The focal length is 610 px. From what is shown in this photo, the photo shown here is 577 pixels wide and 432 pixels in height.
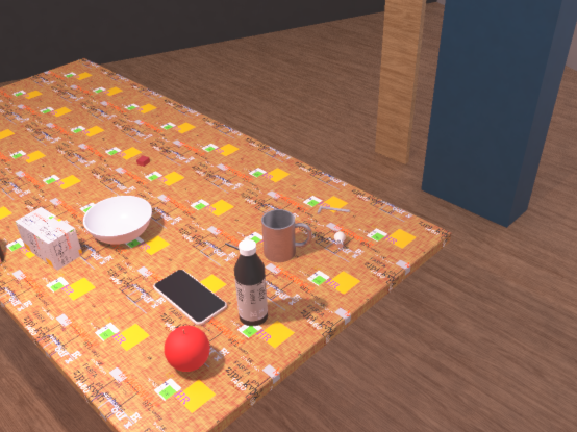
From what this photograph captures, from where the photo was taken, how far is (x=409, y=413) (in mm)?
2047

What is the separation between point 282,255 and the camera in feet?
4.254

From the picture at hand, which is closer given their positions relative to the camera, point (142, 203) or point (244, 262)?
point (244, 262)

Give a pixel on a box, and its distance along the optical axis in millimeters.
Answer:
(49, 237), 1272 millimeters

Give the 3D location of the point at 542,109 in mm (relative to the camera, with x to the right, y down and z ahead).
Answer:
(1025, -429, 2531)

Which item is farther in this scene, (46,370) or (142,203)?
(46,370)

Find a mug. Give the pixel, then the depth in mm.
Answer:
(281, 238), 1269 mm

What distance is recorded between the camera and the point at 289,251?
1298 millimetres

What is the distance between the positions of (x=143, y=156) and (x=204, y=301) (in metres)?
0.602

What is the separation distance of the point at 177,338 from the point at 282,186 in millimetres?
602

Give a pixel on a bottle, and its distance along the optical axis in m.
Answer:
[250,285], 1.097 m

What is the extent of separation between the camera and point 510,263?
2.639 m

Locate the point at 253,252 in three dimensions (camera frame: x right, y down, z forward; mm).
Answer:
(-62, 65, 1074)

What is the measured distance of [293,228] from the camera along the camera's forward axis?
127.6 centimetres

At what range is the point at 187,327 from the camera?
3.493 feet

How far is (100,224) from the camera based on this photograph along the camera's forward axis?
1406 mm

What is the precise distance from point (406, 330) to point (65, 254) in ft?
4.742

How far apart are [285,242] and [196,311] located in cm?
23.9

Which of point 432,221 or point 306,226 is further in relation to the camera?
point 432,221

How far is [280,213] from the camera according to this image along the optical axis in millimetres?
1313
